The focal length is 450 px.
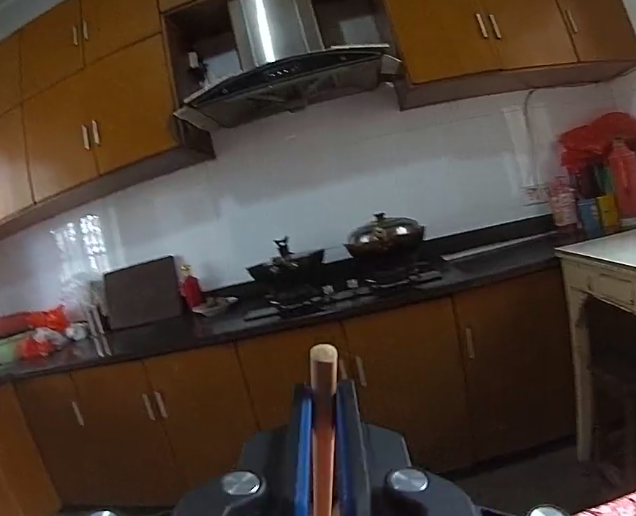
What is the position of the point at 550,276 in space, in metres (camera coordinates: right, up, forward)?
(0.791, -0.056, 1.383)

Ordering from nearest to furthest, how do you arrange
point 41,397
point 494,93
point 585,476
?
point 585,476 → point 41,397 → point 494,93

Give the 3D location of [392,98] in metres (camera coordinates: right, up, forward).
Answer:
(0.336, 0.736, 1.951)

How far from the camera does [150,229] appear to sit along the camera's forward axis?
2.123 meters

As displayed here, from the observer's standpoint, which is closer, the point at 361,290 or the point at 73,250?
the point at 361,290

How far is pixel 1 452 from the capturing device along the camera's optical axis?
144.2 centimetres

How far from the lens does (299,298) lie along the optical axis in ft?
5.557

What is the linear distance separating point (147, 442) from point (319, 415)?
176.7cm

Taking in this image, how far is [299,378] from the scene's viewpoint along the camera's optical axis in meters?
1.504

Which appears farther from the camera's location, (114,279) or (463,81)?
(114,279)

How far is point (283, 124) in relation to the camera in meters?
2.013

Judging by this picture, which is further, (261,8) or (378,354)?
(261,8)

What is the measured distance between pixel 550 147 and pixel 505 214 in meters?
0.411

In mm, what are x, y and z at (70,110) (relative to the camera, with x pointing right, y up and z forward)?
(-1103, 676, 1719)

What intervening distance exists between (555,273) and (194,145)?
1.497 meters

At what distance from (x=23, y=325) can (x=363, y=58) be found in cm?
207.3

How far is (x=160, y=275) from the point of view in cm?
207.1

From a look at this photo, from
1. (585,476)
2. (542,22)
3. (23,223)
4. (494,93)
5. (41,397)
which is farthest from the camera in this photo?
(23,223)

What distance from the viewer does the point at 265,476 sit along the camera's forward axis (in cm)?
8.2

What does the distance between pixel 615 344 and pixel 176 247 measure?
6.295ft

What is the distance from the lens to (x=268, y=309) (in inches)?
66.53

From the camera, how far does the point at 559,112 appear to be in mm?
1864

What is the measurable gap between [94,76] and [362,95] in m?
1.216
